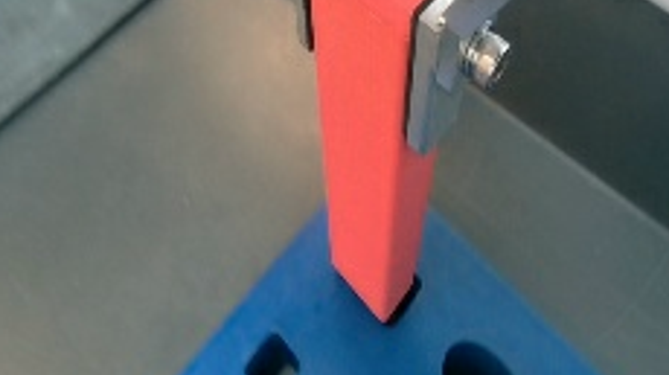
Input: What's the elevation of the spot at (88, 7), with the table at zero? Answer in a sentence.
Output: It's 0.017 m up.
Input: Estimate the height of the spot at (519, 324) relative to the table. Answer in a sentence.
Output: It's 0.049 m up.
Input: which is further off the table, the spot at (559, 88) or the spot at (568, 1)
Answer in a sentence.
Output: The spot at (568, 1) is higher.
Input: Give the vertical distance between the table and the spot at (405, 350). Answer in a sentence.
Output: It's 0.048 m up.
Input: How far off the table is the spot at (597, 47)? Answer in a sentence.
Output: Its height is 0.073 m.
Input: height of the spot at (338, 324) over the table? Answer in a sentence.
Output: Its height is 0.048 m.
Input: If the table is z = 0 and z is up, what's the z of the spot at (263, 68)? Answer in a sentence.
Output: Its height is 0.000 m.
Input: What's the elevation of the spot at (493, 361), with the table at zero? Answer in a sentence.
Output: It's 0.042 m up.
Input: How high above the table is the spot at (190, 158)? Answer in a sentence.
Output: Its height is 0.000 m.
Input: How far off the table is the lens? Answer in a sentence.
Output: The camera is at 0.285 m.
